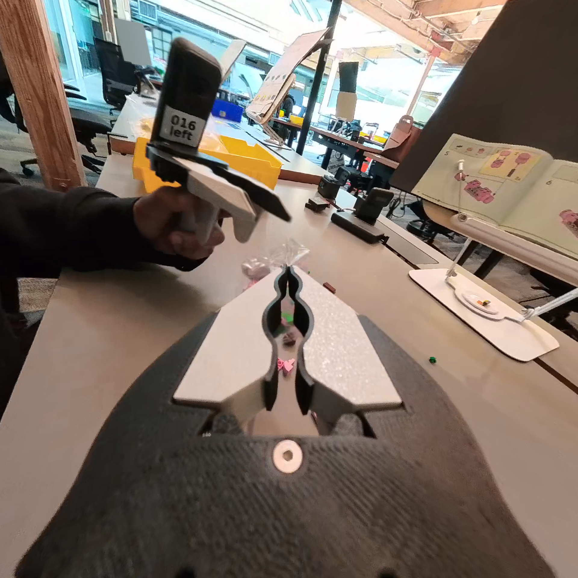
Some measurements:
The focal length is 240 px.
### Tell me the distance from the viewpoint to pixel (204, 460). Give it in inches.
around 1.9 in

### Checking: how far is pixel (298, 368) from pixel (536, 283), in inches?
around 155.7 in

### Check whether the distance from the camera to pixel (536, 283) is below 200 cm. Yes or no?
no

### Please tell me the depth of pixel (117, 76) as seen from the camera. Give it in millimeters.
around 3203 mm

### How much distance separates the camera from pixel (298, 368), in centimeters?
around 7.4 cm

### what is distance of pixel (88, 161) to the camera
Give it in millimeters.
around 1992 mm

